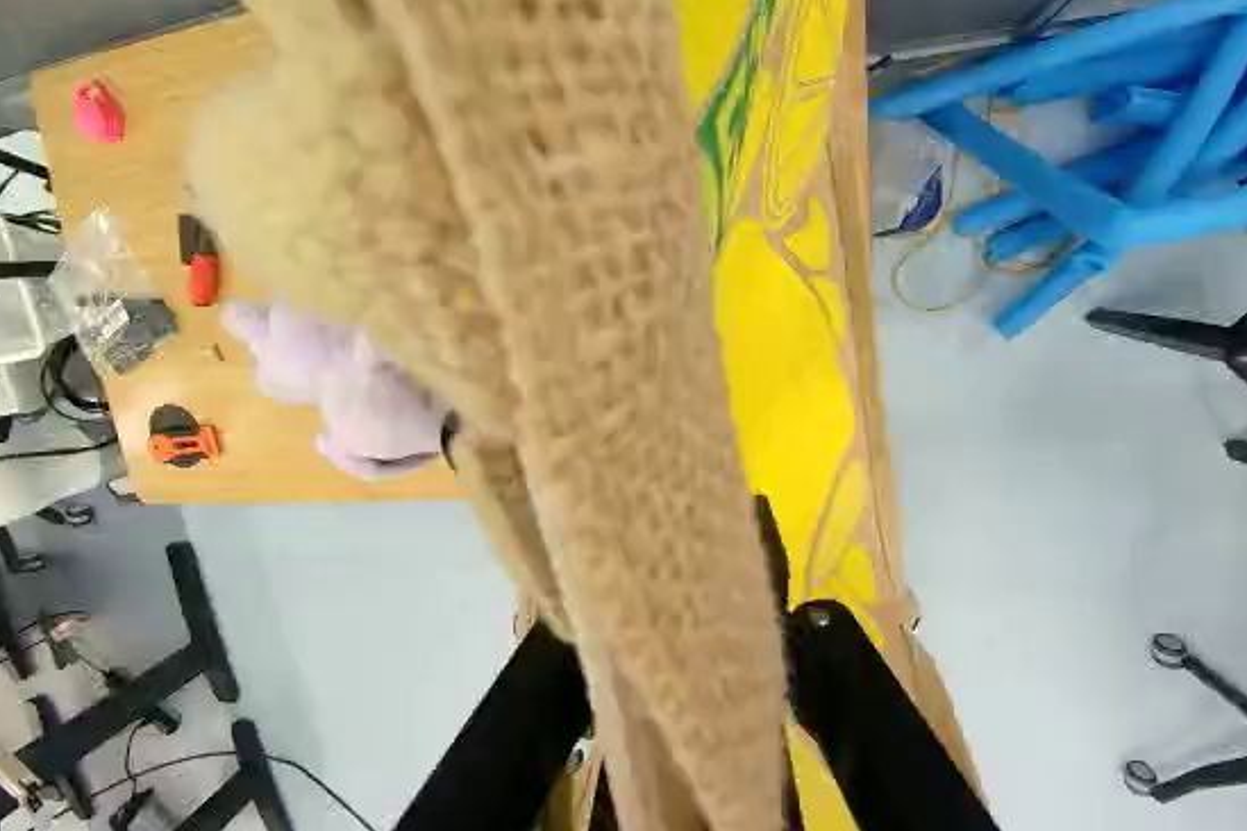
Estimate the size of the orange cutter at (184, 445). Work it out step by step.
True size ≈ 8.6 cm
Opposite edges: (182, 468), (188, 410)
Size in pixels = √((188 − 182)² + (468 − 410)²) = 58 px
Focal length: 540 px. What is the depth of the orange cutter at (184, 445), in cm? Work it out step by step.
Depth = focal length × true size ÷ size in pixels = 540 × 8.6 ÷ 58 = 80.1 cm
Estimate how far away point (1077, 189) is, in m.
0.83
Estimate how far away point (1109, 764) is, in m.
1.39
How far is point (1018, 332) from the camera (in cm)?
112.0
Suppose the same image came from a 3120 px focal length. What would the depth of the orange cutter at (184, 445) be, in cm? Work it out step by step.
Depth = focal length × true size ÷ size in pixels = 3120 × 8.6 ÷ 58 = 462.6 cm
